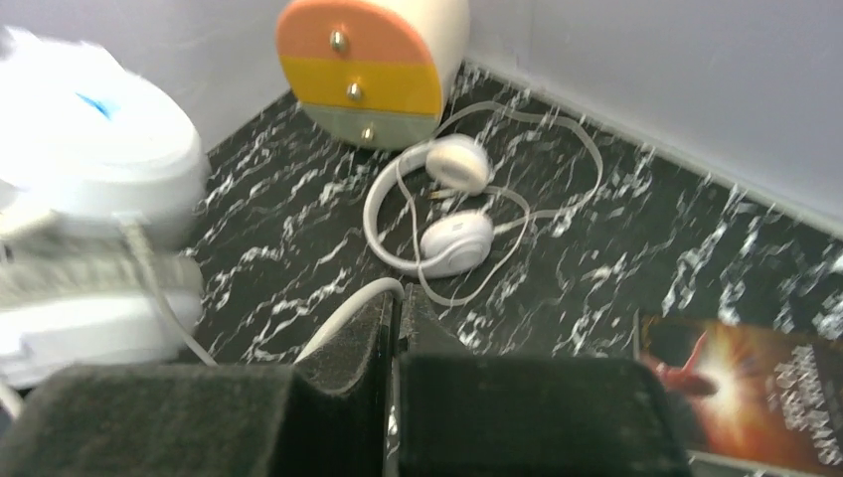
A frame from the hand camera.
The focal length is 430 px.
fingertips to the grey ear cup @ column 36, row 280 along approach axis - 2 cm
TCP lateral offset to the grey ear cup @ column 36, row 280 - left by 15 cm
